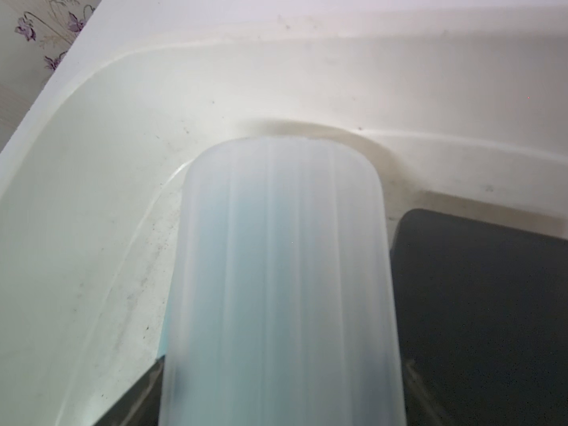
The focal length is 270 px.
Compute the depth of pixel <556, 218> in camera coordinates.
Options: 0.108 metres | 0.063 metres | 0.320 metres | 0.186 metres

0.108 metres

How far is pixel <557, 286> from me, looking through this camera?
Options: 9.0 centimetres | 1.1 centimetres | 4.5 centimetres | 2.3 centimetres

9.0 centimetres

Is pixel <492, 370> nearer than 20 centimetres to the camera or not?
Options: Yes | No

Yes

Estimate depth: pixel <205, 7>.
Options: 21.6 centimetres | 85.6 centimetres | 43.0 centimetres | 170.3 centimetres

21.6 centimetres

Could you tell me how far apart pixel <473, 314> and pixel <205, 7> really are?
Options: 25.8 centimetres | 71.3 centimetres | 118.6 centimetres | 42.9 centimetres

25.8 centimetres

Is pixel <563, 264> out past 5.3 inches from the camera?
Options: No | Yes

No

